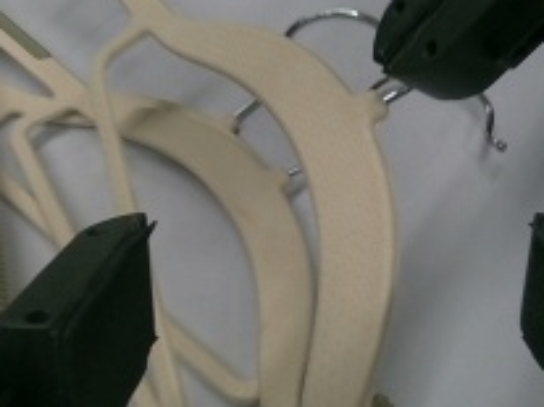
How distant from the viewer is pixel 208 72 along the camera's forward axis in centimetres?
23.0

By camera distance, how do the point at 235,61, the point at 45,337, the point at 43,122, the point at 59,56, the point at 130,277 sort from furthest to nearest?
the point at 59,56
the point at 43,122
the point at 235,61
the point at 130,277
the point at 45,337

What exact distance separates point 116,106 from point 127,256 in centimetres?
14.7

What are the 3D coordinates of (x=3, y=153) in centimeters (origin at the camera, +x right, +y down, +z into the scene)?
(-10.1, -1.9, 21.6)

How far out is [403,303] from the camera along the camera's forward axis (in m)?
0.17

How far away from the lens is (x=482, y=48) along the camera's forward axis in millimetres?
117

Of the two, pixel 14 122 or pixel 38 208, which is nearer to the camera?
pixel 38 208

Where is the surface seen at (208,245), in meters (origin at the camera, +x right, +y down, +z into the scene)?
(-0.021, 0.014, 0.189)

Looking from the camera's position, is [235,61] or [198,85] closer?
[235,61]

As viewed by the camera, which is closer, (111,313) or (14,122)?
(111,313)

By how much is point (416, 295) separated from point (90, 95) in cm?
14.5

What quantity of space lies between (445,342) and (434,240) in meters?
0.03

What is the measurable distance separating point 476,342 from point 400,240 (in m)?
0.04

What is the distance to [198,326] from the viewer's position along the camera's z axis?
6.87 inches

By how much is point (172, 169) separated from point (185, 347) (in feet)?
0.22

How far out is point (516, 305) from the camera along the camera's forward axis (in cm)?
17.1

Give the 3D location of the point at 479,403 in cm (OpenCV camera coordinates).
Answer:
(5.8, 5.6, 15.6)

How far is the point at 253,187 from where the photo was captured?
19.7 cm

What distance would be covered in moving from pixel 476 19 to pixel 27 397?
0.10 metres

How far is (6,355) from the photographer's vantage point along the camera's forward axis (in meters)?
0.07

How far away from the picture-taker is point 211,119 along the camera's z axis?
0.707 ft

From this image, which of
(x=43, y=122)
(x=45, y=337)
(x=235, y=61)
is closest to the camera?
(x=45, y=337)

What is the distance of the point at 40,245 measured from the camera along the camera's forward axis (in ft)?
0.64
